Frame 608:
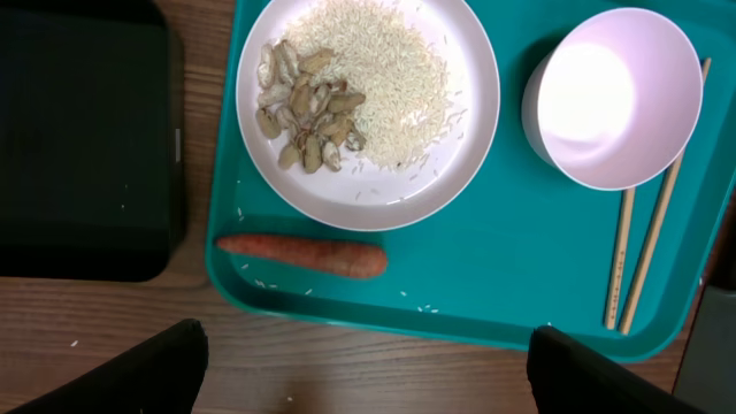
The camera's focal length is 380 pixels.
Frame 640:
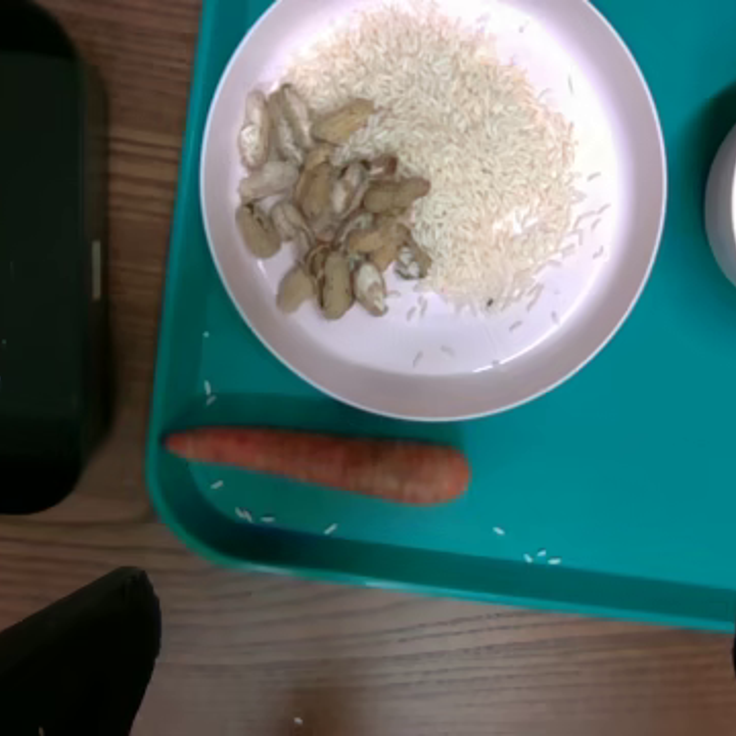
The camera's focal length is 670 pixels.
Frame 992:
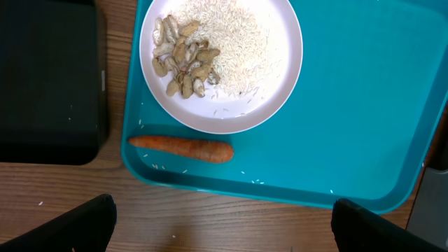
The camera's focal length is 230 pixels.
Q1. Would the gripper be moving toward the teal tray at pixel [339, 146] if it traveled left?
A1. No.

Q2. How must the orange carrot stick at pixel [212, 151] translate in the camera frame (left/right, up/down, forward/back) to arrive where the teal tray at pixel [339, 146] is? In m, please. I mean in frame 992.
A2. Right by 0.177m, up by 0.001m and forward by 0.048m.

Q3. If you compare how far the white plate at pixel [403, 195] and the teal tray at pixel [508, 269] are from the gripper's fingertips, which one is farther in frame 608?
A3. The teal tray.

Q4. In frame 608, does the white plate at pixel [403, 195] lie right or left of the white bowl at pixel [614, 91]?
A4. Left.

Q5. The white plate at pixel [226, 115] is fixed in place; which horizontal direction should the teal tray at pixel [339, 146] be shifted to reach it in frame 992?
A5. Left.

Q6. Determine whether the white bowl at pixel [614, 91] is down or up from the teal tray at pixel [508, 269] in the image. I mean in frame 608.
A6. Up.

